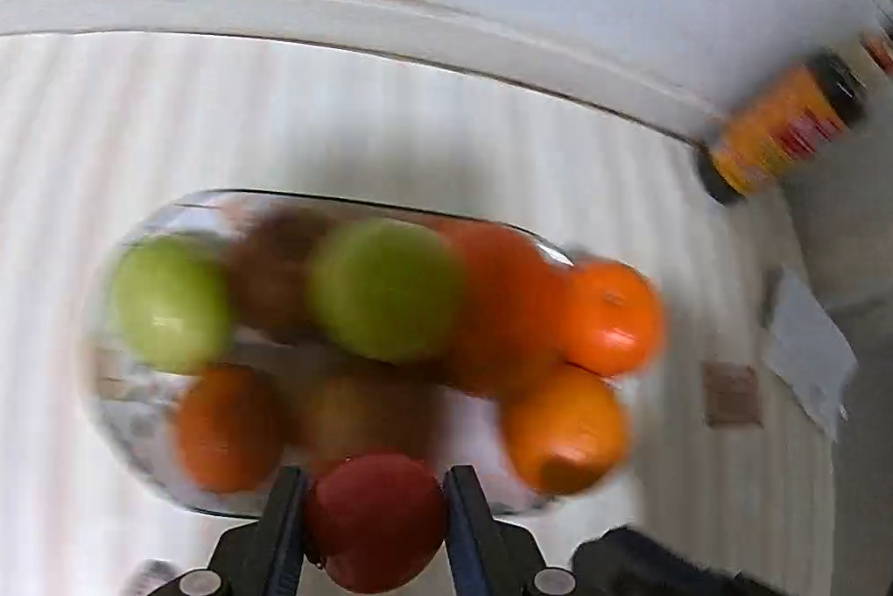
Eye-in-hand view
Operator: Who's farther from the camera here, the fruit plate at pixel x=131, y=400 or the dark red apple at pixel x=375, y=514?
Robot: The fruit plate
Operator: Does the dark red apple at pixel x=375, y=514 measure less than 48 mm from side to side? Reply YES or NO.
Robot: YES
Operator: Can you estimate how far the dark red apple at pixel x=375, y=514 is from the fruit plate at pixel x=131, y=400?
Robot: 0.166 m
